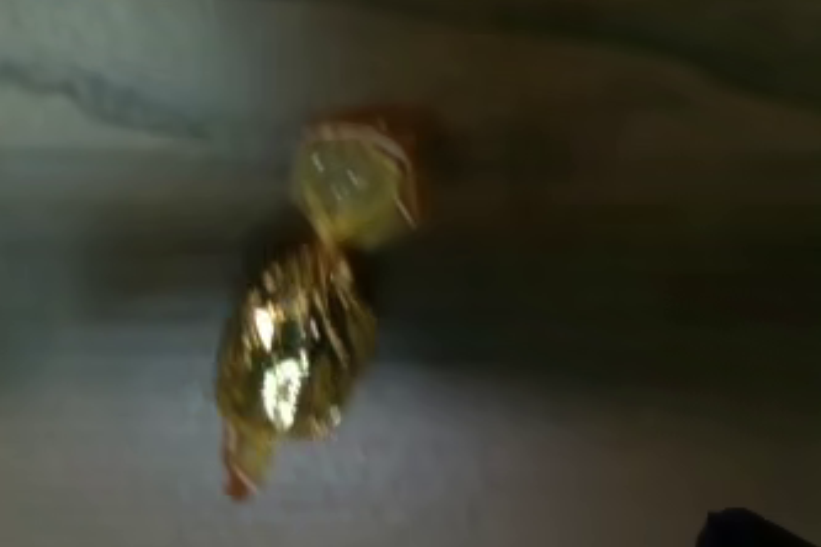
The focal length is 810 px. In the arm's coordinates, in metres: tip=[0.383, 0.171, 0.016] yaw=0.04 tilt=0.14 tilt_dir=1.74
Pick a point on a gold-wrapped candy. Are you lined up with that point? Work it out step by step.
Gold-wrapped candy: at (302, 319)
Going straight down, the gripper lands at: (332, 433)
Gap right in the image ≈ -0.004 m
Gap up in the image ≈ 0.018 m
Image right, in the arm's axes = (cos(yaw), sin(yaw)) = (cos(0.04), sin(0.04)) = (0.999, 0.040)
Image up, in the arm's axes = (-sin(yaw), cos(yaw)) = (-0.040, 0.999)
Move = gap right × image right + gap up × image up = -0.004 × (0.999, 0.040) + 0.018 × (-0.040, 0.999) = (-0.005, 0.018) m
Goal = tip + move = (0.383, 0.171) + (-0.005, 0.018) = (0.378, 0.189) m
Distance to move = √((-0.005)² + 0.018²) = 0.019 m
Lined up (within 0.02 m)? 0.019 < 0.02, so yes
